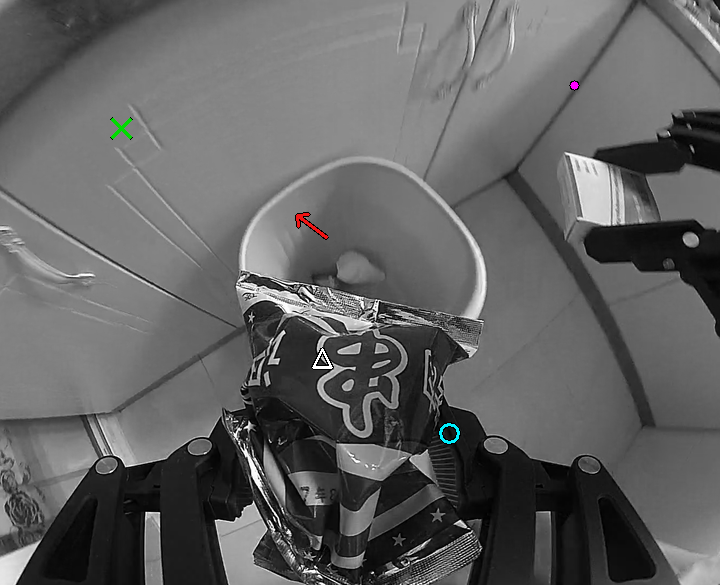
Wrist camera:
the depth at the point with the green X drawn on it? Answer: Roughly 15.2 cm.
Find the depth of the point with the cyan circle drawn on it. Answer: Roughly 8.4 cm.
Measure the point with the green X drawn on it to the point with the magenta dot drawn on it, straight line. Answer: Roughly 78.3 cm.
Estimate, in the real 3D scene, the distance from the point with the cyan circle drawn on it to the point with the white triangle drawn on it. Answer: Roughly 4.3 cm.
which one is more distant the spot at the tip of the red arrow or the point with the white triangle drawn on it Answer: The spot at the tip of the red arrow.
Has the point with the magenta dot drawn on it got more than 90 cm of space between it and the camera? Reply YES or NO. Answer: NO.
